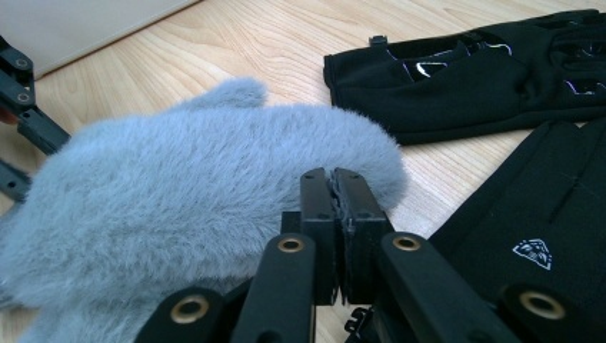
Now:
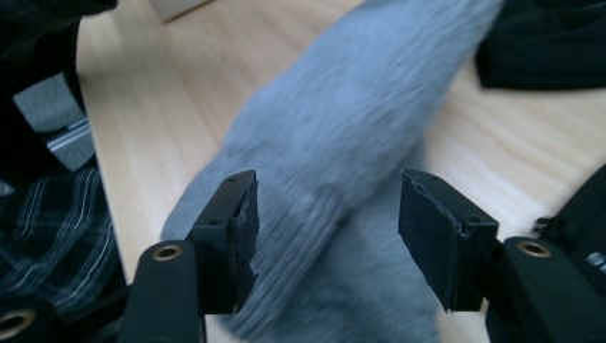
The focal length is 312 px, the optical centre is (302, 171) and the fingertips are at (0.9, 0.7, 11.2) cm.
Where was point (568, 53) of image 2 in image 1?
[407, 108]
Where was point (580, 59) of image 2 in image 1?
[419, 114]
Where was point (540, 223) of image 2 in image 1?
[355, 315]
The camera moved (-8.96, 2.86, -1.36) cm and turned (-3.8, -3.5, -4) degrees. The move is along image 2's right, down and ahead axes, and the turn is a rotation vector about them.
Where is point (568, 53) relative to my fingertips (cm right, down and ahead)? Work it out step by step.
Match in image 1: (407, 108)
Lens distortion: small
Corrected for the turn = (407, 108) rotated by (3.8, 3.5, 4) degrees = (436, 93)
Parallax in x = 436 - 568 = -132 px
Pixels from centre = 436 - 302 = 134 px
Depth = (focal length * move right - pixels from centre * move ahead) / parallax = (312 * (-8.96) - 134 * (-1.36)) / (-132) = (-2795.52 - (-182.24)) / (-132) = -2613.28 / (-132) = 19.8 cm
Right of the camera ~ 17.0 cm
Down from the camera ~ -7.6 cm
From the fingertips = (right, down, depth) - fingertips = (17.0, -7.6, 19.8) - (0.9, 0.7, 11.2) = (16.1, -8.3, 8.6) cm
Is that point where the fingertips would close? no
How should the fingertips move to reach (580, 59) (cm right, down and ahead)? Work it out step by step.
Match in image 1: (419, 114)
Lens distortion: small
Corrected for the turn = (419, 114) rotated by (3.8, 3.5, 4) degrees = (448, 100)
Parallax in x = 448 - 580 = -132 px
Pixels from centre = 448 - 302 = 146 px
Depth = (focal length * move right - pixels from centre * move ahead) / parallax = (312 * (-8.96) - 146 * (-1.36)) / (-132) = (-2795.52 - (-198.56)) / (-132) = -2596.96 / (-132) = 19.7 cm
Right of the camera ~ 17.8 cm
Down from the camera ~ -7.1 cm
From the fingertips = (right, down, depth) - fingertips = (17.8, -7.1, 19.7) - (0.9, 0.7, 11.2) = (16.9, -7.8, 8.5) cm
Is that point where the fingertips would close? no
